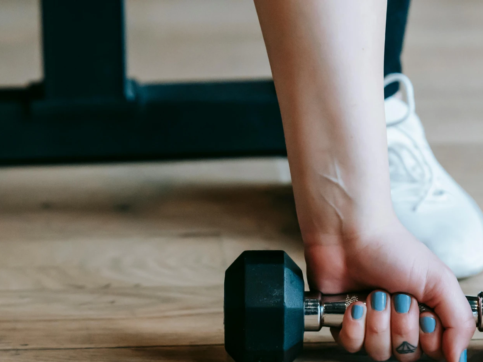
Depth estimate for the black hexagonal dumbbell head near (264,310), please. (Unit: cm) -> 79.9
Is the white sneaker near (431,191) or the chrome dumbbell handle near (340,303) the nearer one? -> chrome dumbbell handle
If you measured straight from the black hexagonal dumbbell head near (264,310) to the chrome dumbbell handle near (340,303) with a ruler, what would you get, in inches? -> 2.3
